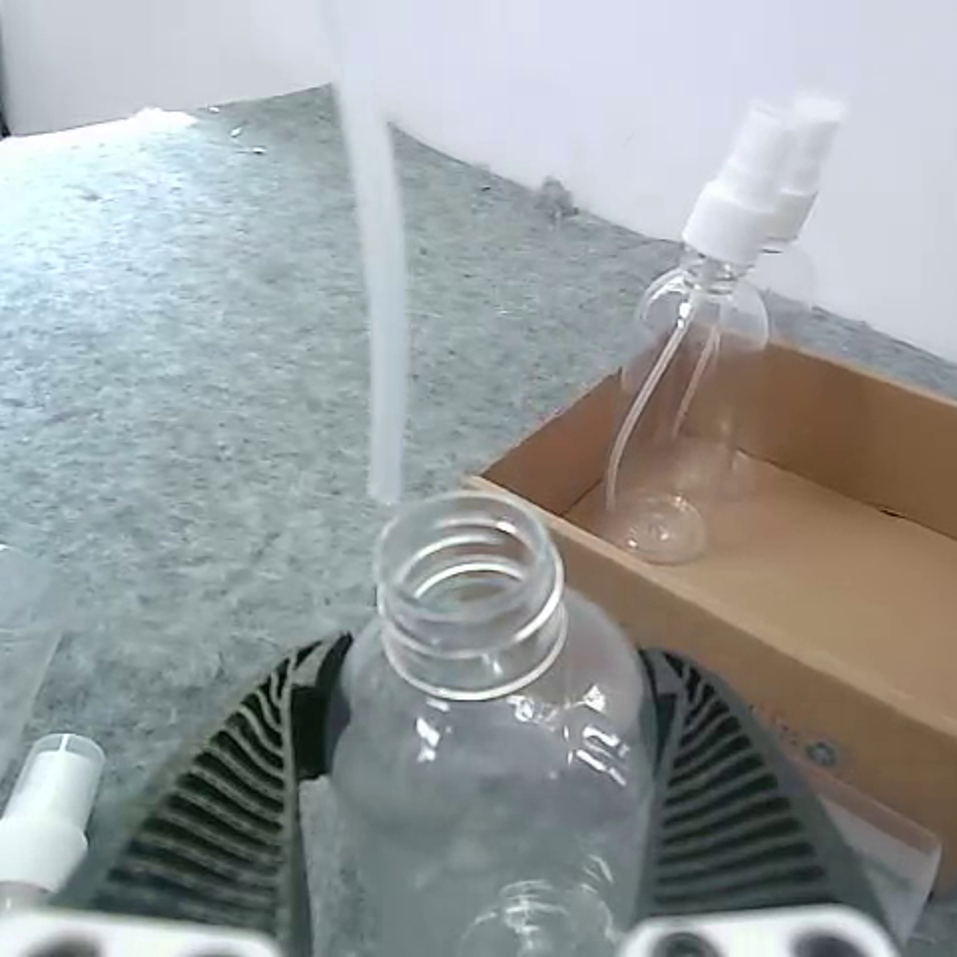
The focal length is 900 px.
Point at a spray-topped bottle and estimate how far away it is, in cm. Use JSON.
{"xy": [702, 318], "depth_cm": 26.7}
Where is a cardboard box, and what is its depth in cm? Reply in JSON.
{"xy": [890, 593], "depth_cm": 31.0}
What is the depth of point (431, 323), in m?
0.438
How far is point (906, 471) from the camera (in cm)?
33.3
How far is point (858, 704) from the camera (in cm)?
20.5
